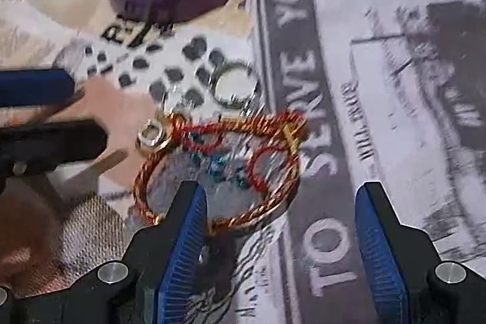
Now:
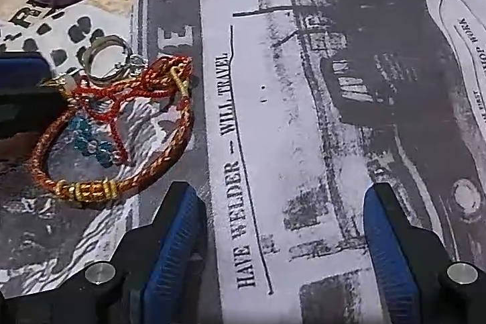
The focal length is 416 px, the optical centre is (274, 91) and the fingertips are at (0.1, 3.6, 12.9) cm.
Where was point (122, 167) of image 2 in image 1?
[262, 192]
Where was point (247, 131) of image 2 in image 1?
[383, 156]
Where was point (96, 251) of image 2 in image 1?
[253, 276]
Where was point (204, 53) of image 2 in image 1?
[330, 80]
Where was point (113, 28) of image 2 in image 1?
[234, 51]
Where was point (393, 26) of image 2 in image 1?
out of view
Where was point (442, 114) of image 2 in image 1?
out of view
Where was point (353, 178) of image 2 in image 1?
[473, 195]
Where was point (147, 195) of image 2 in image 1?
[295, 219]
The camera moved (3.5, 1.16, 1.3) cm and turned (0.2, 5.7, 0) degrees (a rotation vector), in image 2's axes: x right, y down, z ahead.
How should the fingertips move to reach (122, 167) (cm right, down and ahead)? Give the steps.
In image 1: (262, 192)
Lens distortion: too large to triangulate
Estimated depth ≈ 13.2 cm
Right of the camera ≈ -5.2 cm
Down from the camera ≈ 2.5 cm
Offset = (right, down, depth) - fingertips = (-5.2, 2.5, 13.2) - (0.1, 3.6, 12.9) = (-5.3, -1.1, 0.3) cm
Would the fingertips close on that exact spot? no
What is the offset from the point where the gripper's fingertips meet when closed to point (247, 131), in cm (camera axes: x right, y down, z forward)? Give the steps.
In image 1: (383, 156)
Lens distortion: small
Corrected for the turn = (383, 156) rotated by (-0.2, -5.7, 0) degrees = (340, 156)
Shift in x = 340 - 247 = 93 px
Pixels from centre = 340 - 274 = 66 px
Depth = (focal length * move right - pixels from centre * move ahead) / shift = (416 * 3.5 - 66 * 1.3) / 93 = (1456 - 85.8) / 93 = 1370.2 / 93 = 14.7 cm
Right of the camera = (x - centre x) * depth / focal length = (247 - 274) * 14.7 / 416 = -1.0 cm
Down from the camera = (y - centre y) * depth / focal length = (131 - 91) * 14.7 / 416 = 1.4 cm
Offset = (right, down, depth) - fingertips = (-1.0, 1.4, 14.7) - (0.1, 3.6, 12.9) = (-1.1, -2.2, 1.8) cm
Would the fingertips close on that exact spot? no
